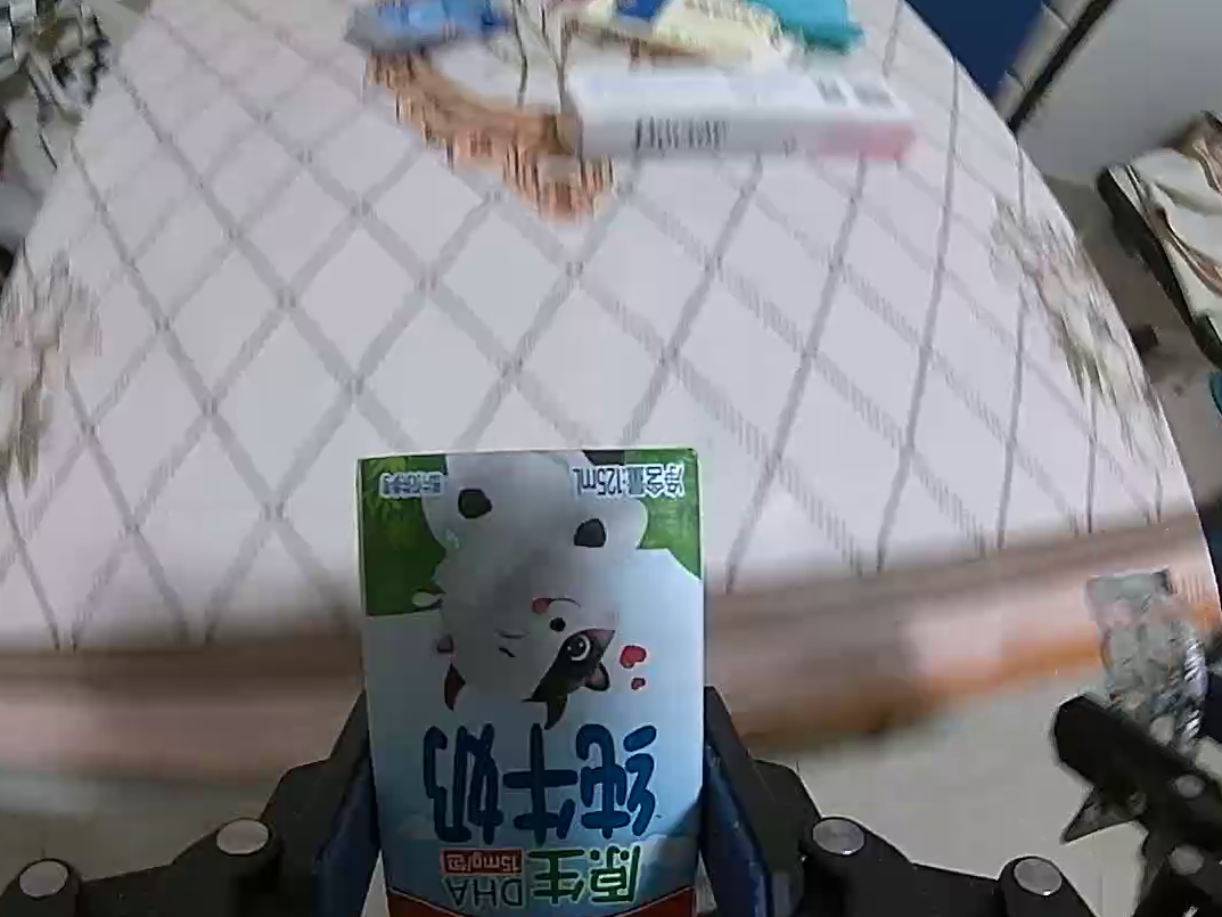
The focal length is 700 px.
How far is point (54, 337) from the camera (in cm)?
29.2
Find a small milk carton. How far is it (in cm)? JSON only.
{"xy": [533, 717], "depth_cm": 9.2}
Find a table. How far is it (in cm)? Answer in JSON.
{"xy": [417, 337], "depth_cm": 29.0}
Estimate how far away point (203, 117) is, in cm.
35.2
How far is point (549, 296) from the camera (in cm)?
29.8
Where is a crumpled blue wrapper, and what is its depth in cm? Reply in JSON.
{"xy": [421, 18], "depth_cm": 36.2}
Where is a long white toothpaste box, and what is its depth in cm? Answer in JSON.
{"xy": [740, 116], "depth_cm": 31.5}
